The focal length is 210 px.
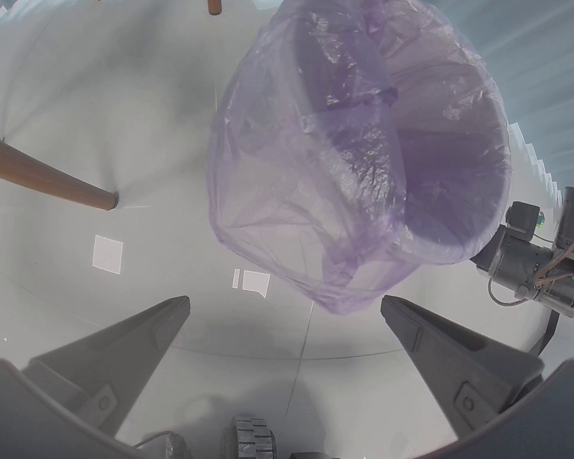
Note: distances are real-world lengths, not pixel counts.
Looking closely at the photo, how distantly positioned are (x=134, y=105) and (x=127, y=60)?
0.113 meters

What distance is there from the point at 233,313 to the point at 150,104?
1.203 feet

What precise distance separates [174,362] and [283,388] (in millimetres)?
194

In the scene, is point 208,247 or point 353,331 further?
point 353,331

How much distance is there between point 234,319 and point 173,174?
0.242 meters

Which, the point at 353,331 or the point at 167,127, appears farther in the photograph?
the point at 353,331

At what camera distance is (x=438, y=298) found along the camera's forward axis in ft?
1.390

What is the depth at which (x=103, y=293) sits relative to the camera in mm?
255

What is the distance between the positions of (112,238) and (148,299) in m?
0.109

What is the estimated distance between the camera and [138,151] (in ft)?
0.861

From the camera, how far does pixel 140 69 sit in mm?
247

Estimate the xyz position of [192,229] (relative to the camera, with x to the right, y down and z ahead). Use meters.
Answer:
(-0.139, 0.003, 0.291)

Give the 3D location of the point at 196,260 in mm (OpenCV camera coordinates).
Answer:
(-134, 48, 293)

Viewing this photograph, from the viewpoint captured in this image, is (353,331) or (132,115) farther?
(353,331)

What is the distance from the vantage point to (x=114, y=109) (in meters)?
0.244

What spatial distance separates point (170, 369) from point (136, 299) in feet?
0.427

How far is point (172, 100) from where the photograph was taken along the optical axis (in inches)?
10.60

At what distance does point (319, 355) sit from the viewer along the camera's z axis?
0.349 meters

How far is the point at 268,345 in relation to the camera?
325mm

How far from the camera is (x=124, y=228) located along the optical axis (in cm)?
26.3

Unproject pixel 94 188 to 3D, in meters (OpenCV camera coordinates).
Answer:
(-0.251, -0.045, 0.201)
